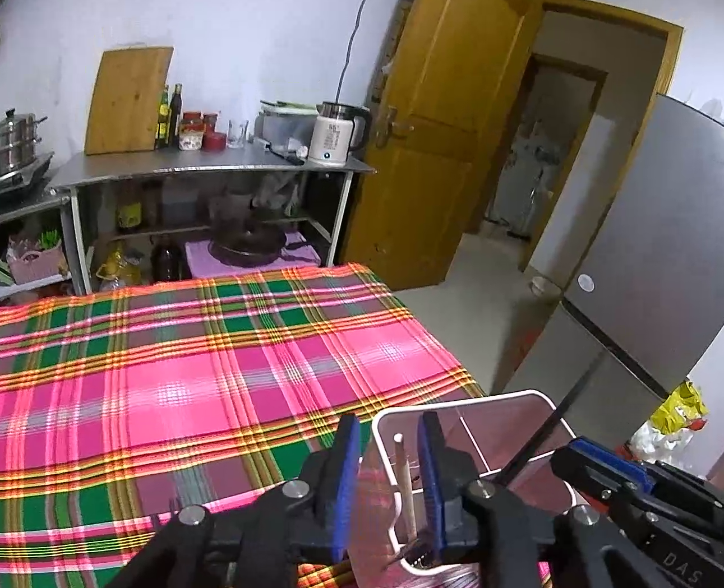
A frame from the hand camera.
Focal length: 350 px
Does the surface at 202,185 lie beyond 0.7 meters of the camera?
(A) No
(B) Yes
B

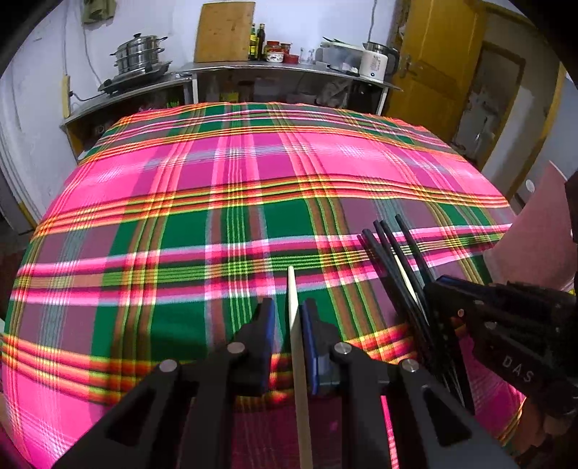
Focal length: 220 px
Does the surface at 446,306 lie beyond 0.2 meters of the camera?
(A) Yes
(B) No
B

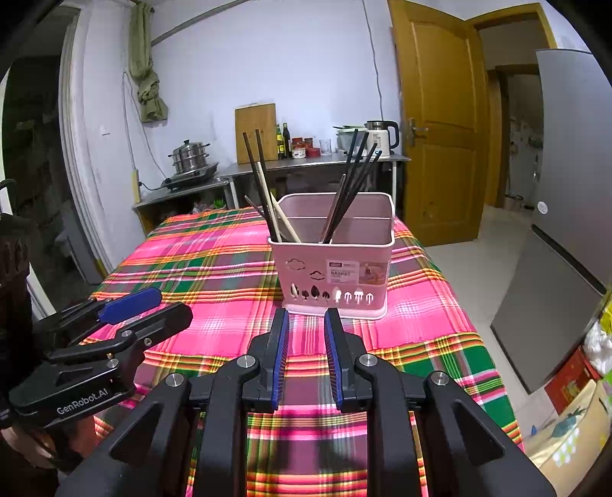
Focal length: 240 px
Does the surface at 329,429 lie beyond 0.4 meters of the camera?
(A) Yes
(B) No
B

